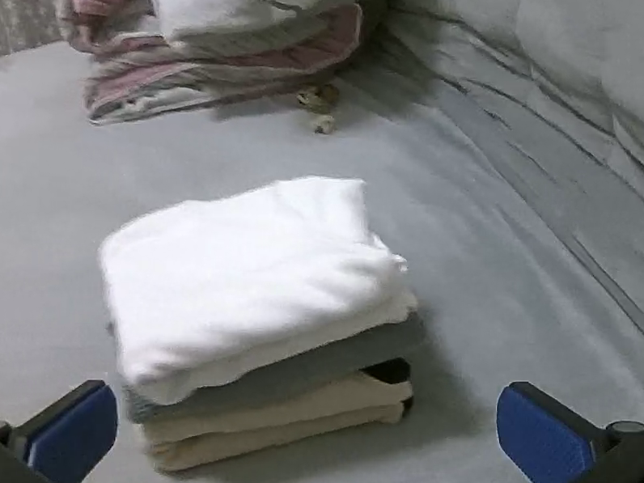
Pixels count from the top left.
**After a pan to centre the white garment at (213, 290) that stops halfway, on which side of centre does the white garment at (213, 290) remain, right or left?
[A] right
[B] left**
[B] left

**If the white garment at (213, 290) were shoved to the right across the picture, would it head toward the middle or the edge?
[A] the edge
[B] the middle**
[B] the middle

